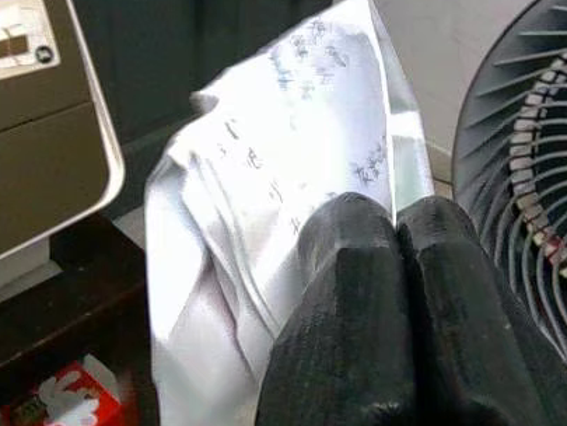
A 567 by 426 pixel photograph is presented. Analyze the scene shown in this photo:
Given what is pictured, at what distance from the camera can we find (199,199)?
115 mm

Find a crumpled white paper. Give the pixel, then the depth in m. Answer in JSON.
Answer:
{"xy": [275, 189], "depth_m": 0.118}

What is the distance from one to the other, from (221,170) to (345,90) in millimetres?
32

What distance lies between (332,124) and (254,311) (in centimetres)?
4.3

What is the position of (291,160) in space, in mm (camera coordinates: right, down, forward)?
(2, -11, 120)

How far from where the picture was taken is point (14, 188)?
416mm

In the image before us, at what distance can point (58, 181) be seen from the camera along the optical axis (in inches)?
17.40

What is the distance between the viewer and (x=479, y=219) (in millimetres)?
368

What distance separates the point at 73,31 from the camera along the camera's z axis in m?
0.42

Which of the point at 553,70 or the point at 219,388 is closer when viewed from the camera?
the point at 219,388

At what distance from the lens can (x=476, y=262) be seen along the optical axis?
0.07 m

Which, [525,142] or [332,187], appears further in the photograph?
[525,142]

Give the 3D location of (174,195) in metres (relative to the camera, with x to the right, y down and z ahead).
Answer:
(-0.022, -0.004, 0.120)

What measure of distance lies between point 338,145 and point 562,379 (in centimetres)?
7.1

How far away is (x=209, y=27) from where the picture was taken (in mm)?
1167

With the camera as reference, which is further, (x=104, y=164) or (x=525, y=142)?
(x=104, y=164)

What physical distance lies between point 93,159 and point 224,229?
37.5 cm

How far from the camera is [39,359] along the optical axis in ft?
1.66
